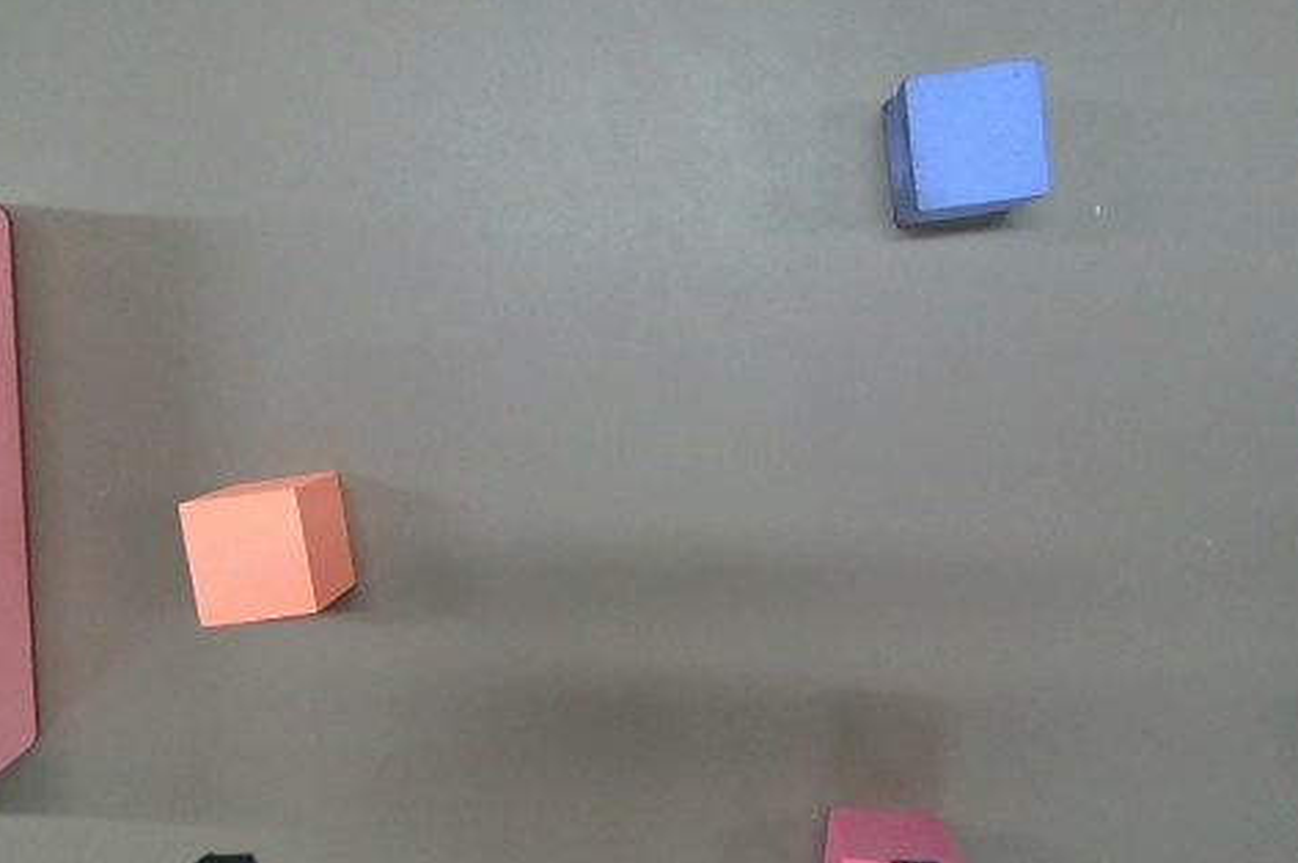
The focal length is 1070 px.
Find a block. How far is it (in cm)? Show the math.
Position in the image: (265, 545)
Edge pixels: (187, 562), (347, 538)
Apparent size = √((347 − 187)² + (562 − 538)²) = 162 px
Real size ≈ 7.8 cm
Depth = focal length × real size / apparent size = 1070 × 7.8 / 162 = 51.5 cm
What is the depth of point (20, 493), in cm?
57.5
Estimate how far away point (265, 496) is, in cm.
50.9
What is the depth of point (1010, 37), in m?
0.517
